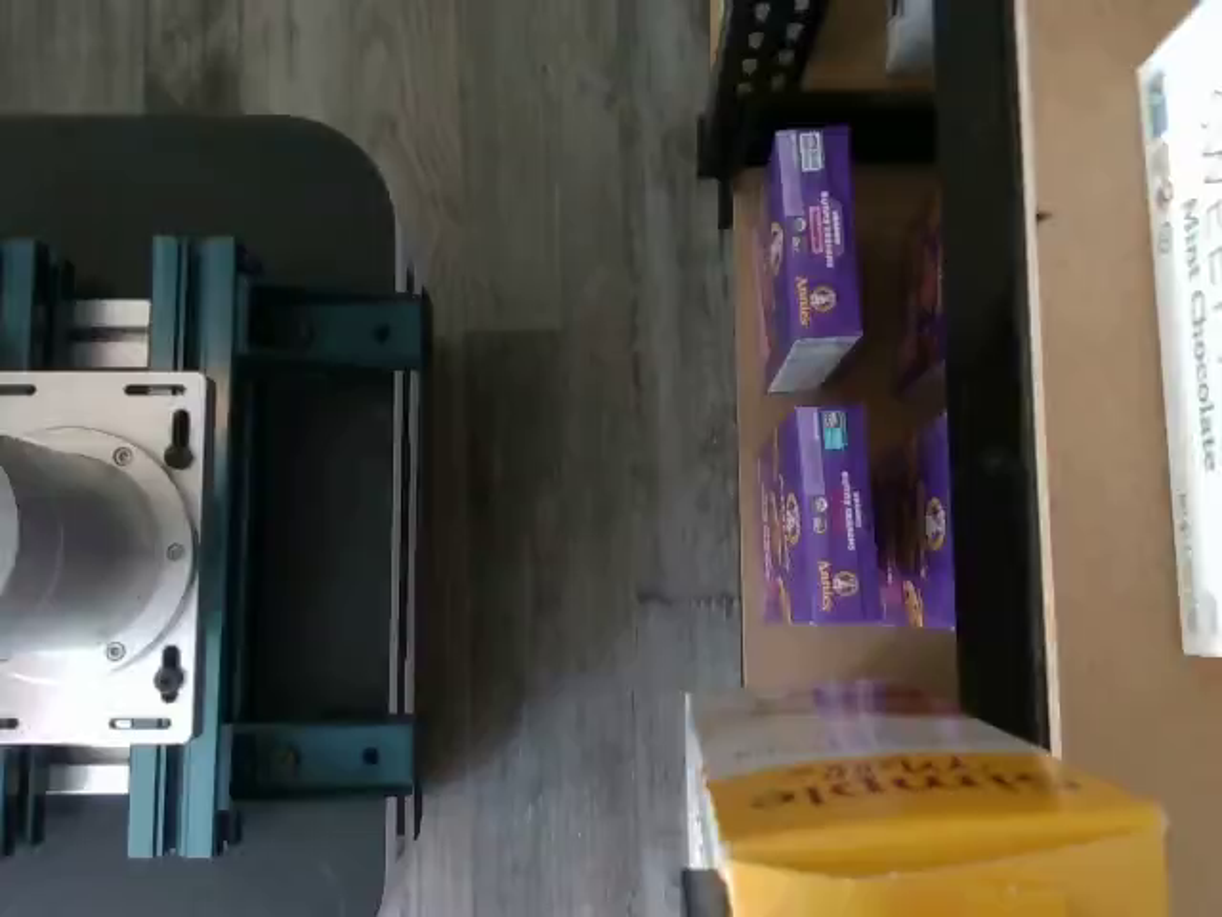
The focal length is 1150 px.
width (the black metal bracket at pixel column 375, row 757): 0.039 m
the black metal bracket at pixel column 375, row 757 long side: 0.094 m
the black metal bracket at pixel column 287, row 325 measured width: 0.043 m
